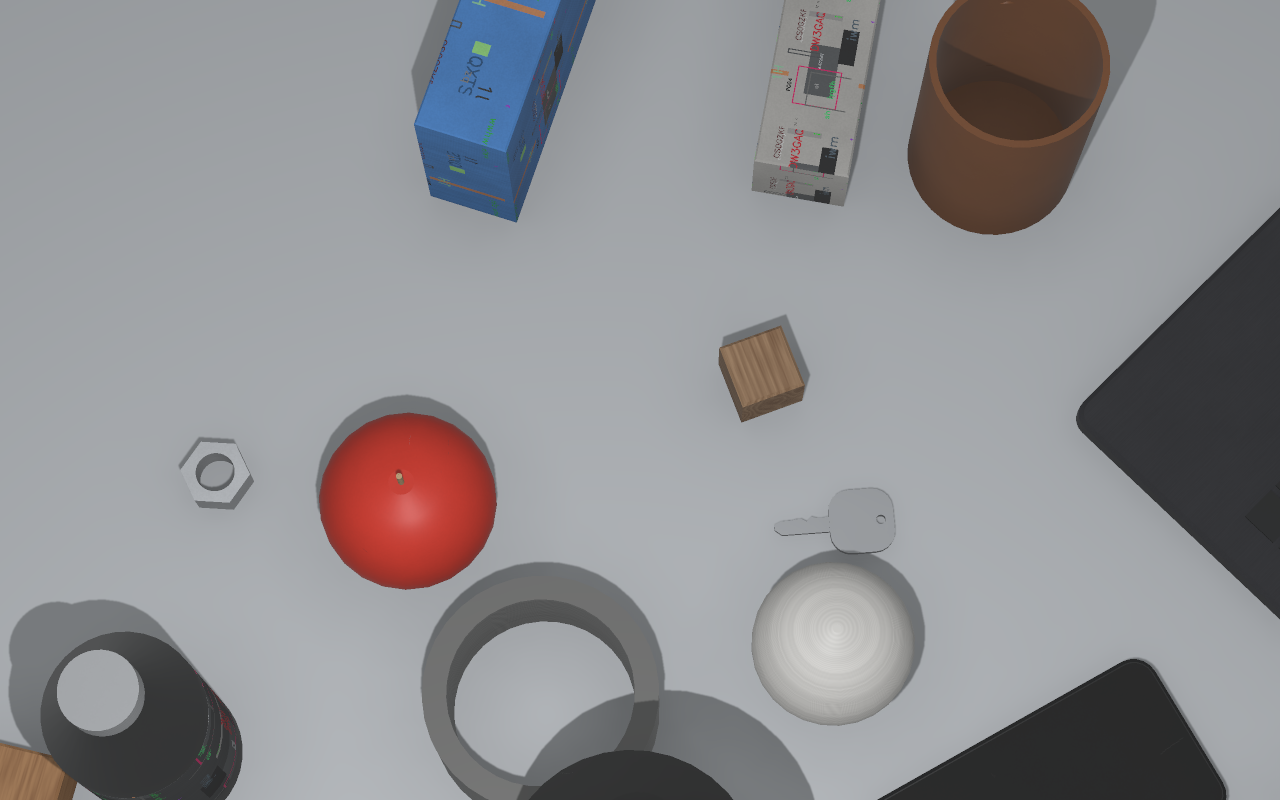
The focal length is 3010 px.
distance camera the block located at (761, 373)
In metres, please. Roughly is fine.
1.3
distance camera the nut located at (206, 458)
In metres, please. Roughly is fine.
1.3
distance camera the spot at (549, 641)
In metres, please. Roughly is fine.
1.3
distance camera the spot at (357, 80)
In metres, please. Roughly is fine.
1.3
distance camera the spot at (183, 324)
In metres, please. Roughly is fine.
1.3
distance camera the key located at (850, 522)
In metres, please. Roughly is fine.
1.3
